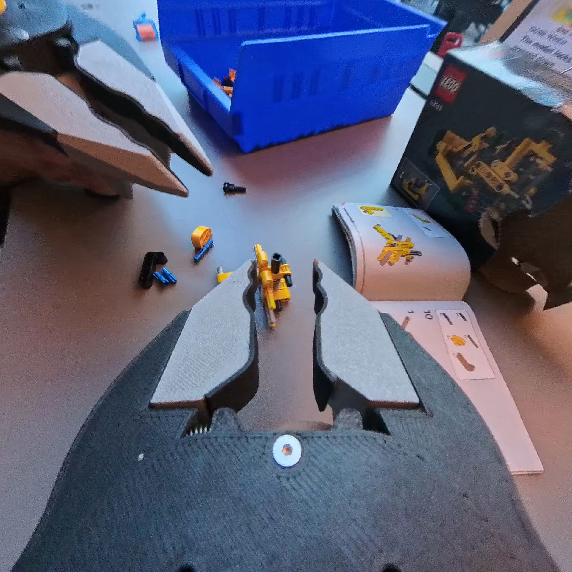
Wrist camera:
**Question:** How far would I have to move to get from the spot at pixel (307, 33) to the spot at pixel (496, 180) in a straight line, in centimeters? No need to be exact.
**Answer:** 42

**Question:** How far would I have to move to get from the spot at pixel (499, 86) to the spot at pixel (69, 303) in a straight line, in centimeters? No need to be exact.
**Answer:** 34

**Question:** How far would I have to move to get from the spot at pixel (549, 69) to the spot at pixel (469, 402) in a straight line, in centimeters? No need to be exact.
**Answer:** 25

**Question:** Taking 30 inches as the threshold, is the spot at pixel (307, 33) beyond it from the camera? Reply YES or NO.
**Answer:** NO

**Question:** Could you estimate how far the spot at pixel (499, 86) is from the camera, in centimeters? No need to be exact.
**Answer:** 16

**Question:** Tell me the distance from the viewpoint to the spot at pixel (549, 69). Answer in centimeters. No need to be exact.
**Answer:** 17

